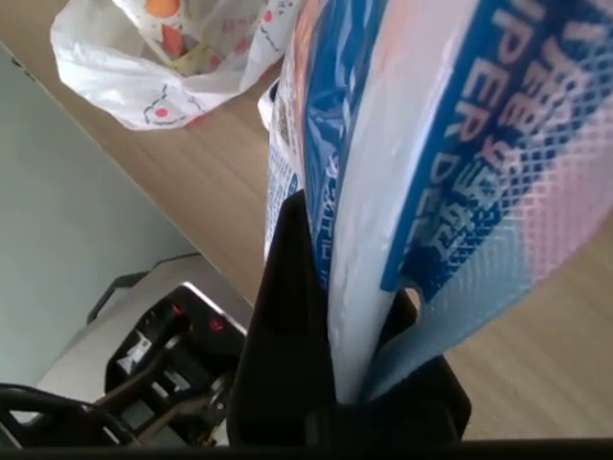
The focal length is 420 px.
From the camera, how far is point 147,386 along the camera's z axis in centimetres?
95.0

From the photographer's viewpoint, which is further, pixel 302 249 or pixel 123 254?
pixel 123 254

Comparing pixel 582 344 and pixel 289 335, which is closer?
pixel 289 335

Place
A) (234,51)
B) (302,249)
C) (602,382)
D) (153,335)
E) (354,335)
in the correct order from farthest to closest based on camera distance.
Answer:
(153,335) > (234,51) > (602,382) > (302,249) > (354,335)

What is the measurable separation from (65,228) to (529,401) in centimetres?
139.9

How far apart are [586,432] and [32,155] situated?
1664 millimetres

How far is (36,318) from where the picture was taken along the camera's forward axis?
129.5 centimetres

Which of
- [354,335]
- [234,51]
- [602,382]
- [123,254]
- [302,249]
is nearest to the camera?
[354,335]

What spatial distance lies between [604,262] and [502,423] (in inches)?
6.79

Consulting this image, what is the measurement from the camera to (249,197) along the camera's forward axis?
45.8 centimetres

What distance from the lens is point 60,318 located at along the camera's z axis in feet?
4.216

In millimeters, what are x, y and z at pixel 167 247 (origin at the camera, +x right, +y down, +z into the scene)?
(-436, 53, 1286)

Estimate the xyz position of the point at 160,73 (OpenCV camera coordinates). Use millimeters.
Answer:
(-146, -156, 406)

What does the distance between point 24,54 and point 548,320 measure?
0.699 metres

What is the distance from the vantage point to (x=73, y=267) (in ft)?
4.309

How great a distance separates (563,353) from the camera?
0.388 meters

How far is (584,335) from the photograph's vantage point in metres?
0.389

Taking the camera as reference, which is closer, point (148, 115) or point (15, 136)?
point (148, 115)

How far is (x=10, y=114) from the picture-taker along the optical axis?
4.832 feet

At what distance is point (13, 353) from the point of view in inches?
50.38

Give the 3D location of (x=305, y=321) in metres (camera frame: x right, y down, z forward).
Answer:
(0.000, 0.017, 0.080)

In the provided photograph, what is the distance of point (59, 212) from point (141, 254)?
348 millimetres

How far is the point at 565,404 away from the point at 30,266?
1.494 m
